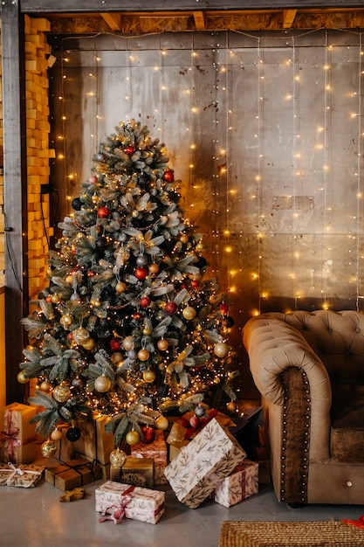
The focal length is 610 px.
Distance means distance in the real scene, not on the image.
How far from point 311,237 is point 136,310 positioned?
1.51 meters

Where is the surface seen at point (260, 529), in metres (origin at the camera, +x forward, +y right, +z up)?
(2.82, 0.36, -1.18)

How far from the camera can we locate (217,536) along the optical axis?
9.16 feet

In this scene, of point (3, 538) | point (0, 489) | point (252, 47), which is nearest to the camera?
point (3, 538)

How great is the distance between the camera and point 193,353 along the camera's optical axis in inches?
145

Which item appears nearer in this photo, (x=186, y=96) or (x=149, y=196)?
(x=149, y=196)

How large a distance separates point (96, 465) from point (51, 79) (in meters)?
2.64

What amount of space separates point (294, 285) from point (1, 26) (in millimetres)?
2561

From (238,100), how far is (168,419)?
7.24 ft

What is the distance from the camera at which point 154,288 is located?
3393 millimetres

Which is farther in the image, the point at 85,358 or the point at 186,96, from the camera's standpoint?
the point at 186,96

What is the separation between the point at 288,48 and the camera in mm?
4168

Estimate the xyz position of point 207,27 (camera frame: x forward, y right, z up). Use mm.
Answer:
(4227, 176, 1704)

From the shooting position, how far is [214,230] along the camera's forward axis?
4.34 metres

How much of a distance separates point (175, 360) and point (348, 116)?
208cm

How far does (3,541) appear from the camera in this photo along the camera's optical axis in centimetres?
274

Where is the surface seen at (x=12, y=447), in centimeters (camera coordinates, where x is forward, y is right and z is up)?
(355, -99, -101)

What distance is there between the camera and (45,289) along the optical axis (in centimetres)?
358

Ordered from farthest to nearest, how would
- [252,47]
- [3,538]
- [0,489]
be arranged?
[252,47], [0,489], [3,538]

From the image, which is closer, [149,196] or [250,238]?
[149,196]

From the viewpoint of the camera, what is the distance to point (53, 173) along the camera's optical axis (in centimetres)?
439

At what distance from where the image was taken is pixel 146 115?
428cm

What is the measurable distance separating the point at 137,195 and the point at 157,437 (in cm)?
141
